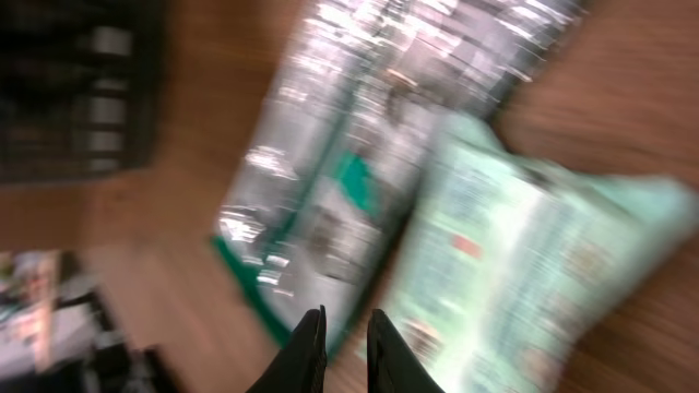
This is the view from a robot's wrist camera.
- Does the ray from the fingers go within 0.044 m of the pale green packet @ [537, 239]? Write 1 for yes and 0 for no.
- 0
